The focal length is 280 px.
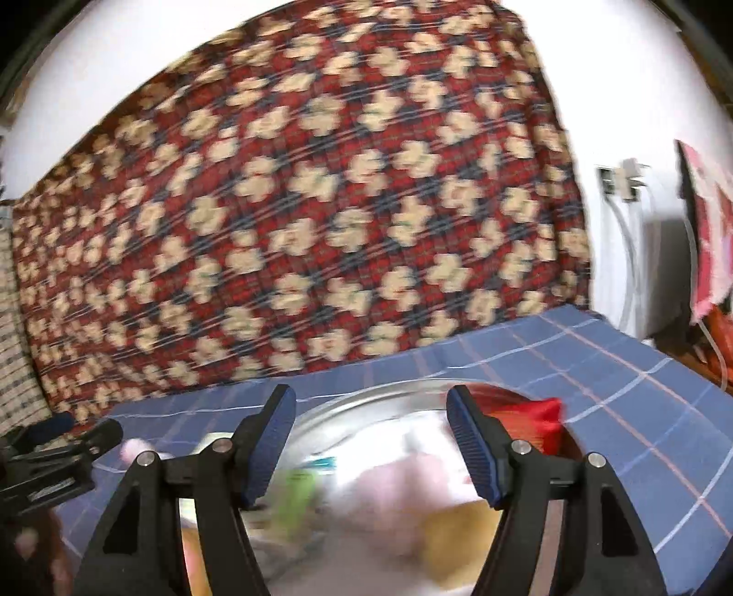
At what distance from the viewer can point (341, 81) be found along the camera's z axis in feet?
1.174

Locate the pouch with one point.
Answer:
(536, 421)

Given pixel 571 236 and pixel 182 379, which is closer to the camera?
pixel 571 236

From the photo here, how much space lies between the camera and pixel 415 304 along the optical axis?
0.508 m

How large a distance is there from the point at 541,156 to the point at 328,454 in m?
0.621

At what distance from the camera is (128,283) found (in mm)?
422

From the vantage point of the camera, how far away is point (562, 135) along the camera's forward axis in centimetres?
37.7

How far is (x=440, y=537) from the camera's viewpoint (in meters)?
0.120

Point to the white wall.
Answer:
(641, 69)

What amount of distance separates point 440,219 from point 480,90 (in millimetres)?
294

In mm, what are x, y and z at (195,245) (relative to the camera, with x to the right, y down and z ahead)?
(-311, -125, 421)

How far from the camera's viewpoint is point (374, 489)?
0.176 meters

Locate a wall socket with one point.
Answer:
[618,181]

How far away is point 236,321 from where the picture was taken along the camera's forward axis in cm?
47.7

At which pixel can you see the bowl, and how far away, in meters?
[366,404], 0.298 meters

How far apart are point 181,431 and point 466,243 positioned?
607 millimetres

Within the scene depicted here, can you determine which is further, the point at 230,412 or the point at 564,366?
the point at 230,412

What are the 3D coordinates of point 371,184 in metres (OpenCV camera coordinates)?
(0.003, -0.219, 0.436)

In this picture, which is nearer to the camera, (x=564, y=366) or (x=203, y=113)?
(x=564, y=366)

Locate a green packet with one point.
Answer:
(298, 495)

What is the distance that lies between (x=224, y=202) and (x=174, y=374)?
15.02 inches

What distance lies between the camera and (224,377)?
1.691 feet
